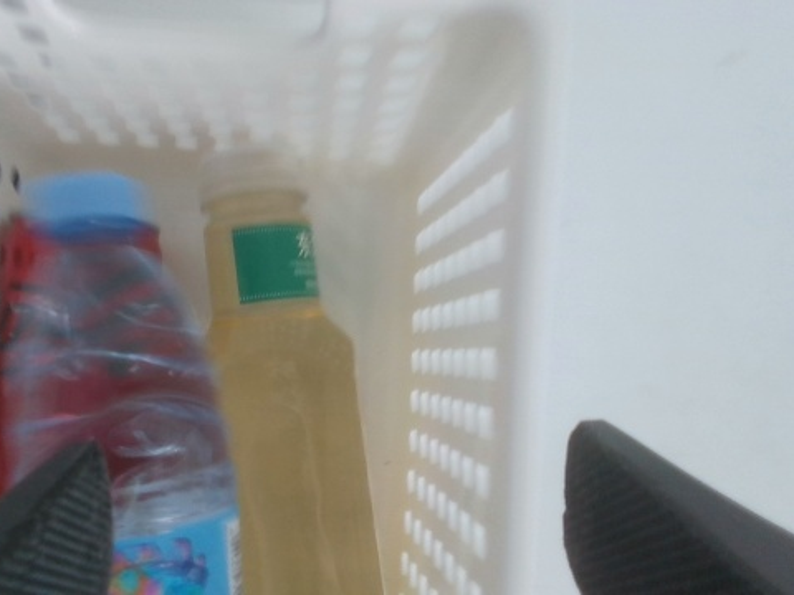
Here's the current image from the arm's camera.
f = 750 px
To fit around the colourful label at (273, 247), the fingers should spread 1.1 in.
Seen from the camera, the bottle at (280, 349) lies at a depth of 10.1 in.
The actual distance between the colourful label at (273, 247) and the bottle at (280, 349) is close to 1.4 in.
